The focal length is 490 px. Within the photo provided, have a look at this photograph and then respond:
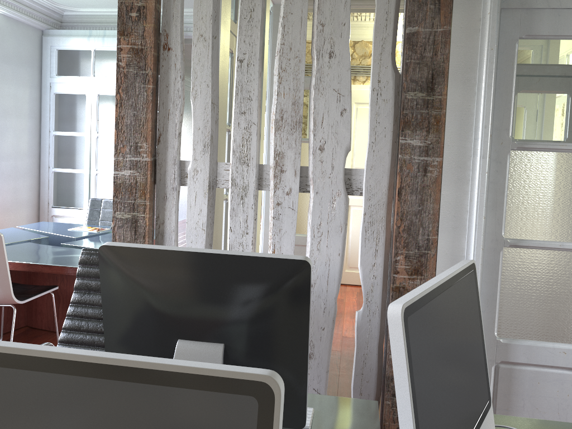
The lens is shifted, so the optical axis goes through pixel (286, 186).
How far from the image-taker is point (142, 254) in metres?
1.10

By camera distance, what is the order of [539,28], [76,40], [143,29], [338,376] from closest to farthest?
[539,28] < [143,29] < [338,376] < [76,40]

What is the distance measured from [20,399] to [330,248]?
1755mm

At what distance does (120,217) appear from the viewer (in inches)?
89.9

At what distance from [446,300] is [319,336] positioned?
1.40 meters

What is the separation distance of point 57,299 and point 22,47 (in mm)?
3119

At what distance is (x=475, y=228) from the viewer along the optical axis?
6.69 ft

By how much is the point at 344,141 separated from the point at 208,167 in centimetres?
63

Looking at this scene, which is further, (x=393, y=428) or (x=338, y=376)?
(x=338, y=376)

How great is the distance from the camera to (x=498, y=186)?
6.83 ft

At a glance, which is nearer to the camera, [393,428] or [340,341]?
[393,428]

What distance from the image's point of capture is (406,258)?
2.11 metres

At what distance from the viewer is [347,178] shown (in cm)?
219

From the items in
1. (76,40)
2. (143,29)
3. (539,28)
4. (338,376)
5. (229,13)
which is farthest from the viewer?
(76,40)

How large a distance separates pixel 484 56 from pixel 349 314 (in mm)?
3135

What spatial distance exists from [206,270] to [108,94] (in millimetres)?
5119

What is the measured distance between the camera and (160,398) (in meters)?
0.49

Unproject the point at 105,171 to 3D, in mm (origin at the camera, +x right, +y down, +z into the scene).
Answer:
(-2090, -181, 5738)

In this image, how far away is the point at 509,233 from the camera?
210 centimetres

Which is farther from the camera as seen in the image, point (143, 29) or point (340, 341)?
point (340, 341)

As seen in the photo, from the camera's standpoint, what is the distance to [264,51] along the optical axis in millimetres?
3613

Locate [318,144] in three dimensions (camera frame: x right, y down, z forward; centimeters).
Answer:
(14, -18, 218)

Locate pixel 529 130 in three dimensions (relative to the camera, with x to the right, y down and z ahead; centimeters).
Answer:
(102, -24, 207)
